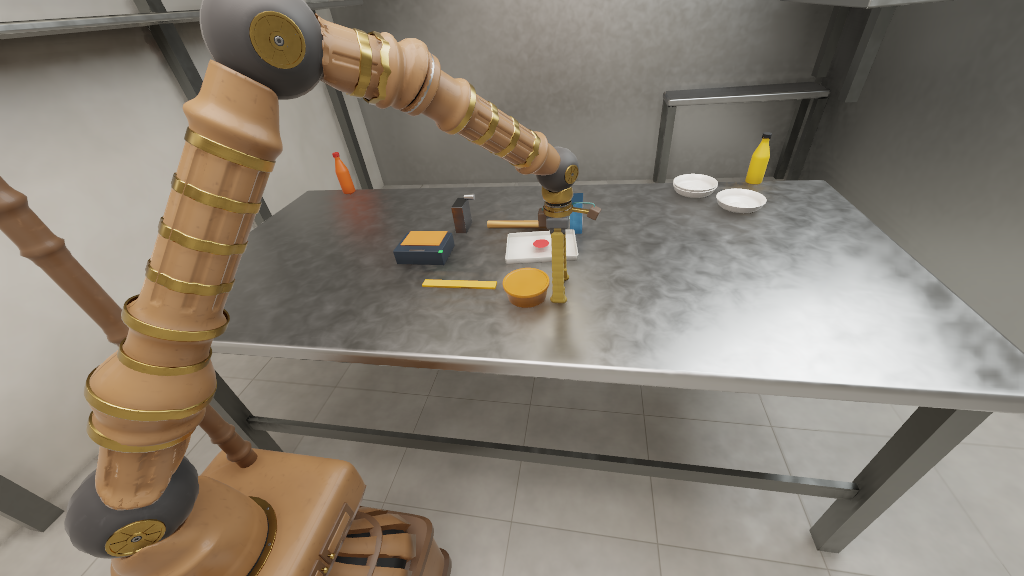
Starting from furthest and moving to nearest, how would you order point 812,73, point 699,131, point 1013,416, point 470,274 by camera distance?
point 699,131
point 812,73
point 1013,416
point 470,274

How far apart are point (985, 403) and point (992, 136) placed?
70.66 inches

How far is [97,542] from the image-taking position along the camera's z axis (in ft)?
1.736

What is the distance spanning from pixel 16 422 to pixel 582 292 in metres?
2.259

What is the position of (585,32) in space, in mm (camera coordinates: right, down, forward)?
(576, -2004, 3028)

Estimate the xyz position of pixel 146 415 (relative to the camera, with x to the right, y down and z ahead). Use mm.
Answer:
(-467, 163, 493)

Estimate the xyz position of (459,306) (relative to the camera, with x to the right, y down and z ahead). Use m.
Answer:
(-0.141, 0.050, 1.041)

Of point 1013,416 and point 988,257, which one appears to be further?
point 988,257

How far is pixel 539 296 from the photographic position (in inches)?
39.07

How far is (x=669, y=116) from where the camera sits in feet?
9.900

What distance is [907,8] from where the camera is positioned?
2162 mm

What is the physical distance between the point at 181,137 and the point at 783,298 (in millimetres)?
2849

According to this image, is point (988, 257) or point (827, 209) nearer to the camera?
point (827, 209)

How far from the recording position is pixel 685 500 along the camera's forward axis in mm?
1391

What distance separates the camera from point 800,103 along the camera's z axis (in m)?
3.021

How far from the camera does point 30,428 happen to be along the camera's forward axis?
156.3cm

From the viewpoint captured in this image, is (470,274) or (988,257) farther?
(988,257)

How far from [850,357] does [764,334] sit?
0.152m

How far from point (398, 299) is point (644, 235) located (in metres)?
0.787

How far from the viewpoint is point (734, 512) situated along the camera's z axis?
52.96 inches

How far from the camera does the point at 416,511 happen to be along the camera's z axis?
144.8 centimetres

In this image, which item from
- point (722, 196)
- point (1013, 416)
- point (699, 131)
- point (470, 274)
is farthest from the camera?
point (699, 131)

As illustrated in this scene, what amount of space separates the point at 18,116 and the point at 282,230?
110.7cm
